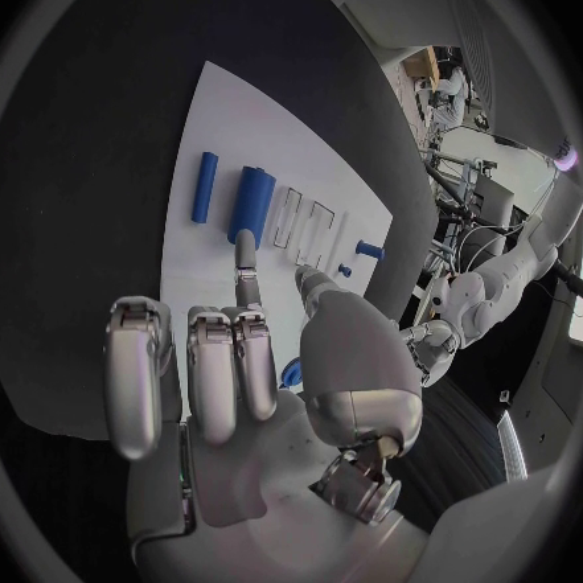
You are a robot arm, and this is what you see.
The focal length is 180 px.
Prompt: Of point 388,116 and point 407,156, which lies nearer to the camera?
Response: point 388,116

Prompt: What depth does the camera see point 292,173 at? [mm]
Response: 184

Prompt: For this image, determine the depth of point 276,192. [mm]
Response: 183

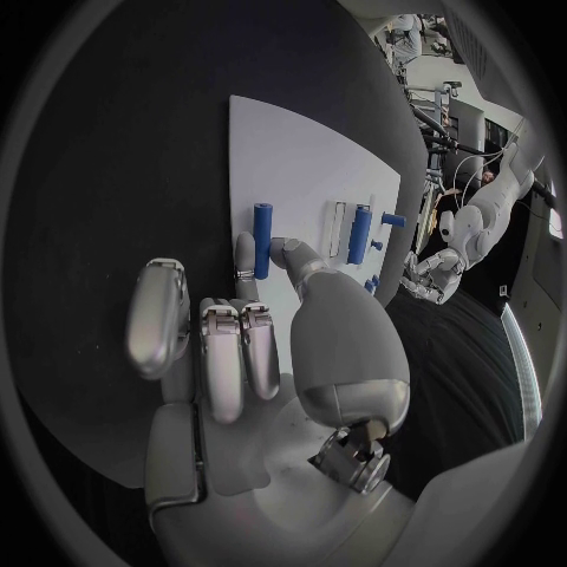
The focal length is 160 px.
Prompt: Of point 358,149 and point 150,397, which lies nearer to the camera?
Response: point 150,397

Prompt: What depth does the camera see point 302,161 at? [mm]
Response: 132

Prompt: For this image, determine the depth of point 253,252. [mm]
Response: 122

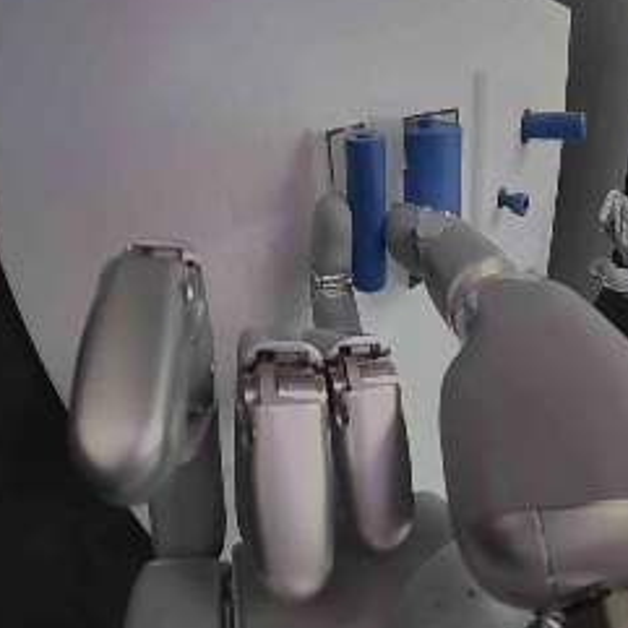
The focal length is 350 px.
Prompt: Of point 444,165 and point 595,149, which lies nearer to the camera?
Response: point 444,165

Prompt: What depth does the camera see point 363,42 at? [mm]
Response: 130

Prompt: For this image, determine the depth of point 506,97. [mm]
Response: 185

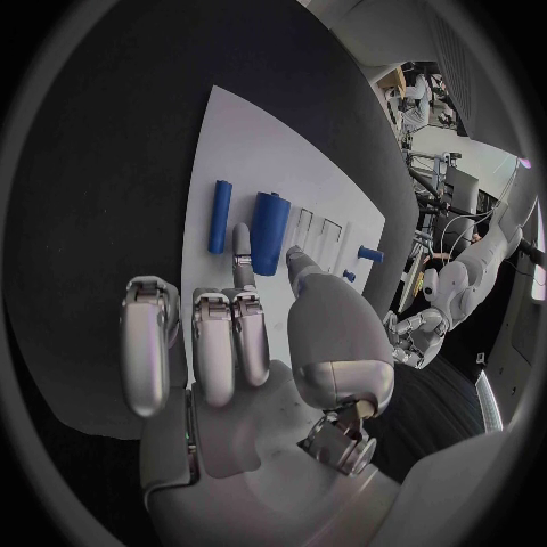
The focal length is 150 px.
Prompt: Of point 184,248 and point 362,124, which lies nearer to the camera?
Response: point 184,248

Prompt: What depth does the camera see point 315,124 at? [mm]
Response: 149

Prompt: For this image, determine the depth of point 274,170. [mm]
Response: 143

